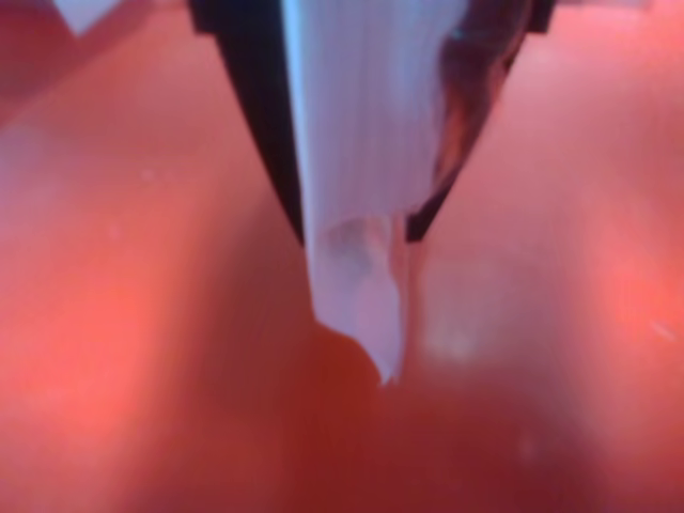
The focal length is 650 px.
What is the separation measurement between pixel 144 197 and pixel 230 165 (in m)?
0.02

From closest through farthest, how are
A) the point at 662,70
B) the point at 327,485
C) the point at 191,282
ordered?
the point at 327,485 → the point at 191,282 → the point at 662,70

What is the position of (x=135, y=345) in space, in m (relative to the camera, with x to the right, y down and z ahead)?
(-0.033, 0.015, 0.104)

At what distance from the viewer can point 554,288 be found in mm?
109

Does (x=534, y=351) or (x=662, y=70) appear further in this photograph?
(x=662, y=70)

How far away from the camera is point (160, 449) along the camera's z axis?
0.311 ft

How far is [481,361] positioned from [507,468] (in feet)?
0.05

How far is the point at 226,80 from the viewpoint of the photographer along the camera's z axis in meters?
0.14

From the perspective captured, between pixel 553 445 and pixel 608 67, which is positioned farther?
pixel 608 67

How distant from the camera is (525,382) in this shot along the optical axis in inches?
3.90

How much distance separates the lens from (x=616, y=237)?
0.378 feet

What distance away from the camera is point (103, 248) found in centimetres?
11.6

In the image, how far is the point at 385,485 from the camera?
9.0 cm

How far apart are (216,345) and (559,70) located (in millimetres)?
95

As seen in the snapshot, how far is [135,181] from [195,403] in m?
0.05

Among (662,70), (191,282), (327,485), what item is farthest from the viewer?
(662,70)

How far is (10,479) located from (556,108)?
0.12 metres

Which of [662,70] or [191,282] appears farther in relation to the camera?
[662,70]

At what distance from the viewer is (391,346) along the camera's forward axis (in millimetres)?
103

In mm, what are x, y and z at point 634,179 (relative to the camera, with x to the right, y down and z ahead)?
(55, -13, 123)

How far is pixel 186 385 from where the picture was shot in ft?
0.33

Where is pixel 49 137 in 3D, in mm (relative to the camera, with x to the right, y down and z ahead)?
(-59, -23, 133)

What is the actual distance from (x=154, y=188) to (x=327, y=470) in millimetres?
63
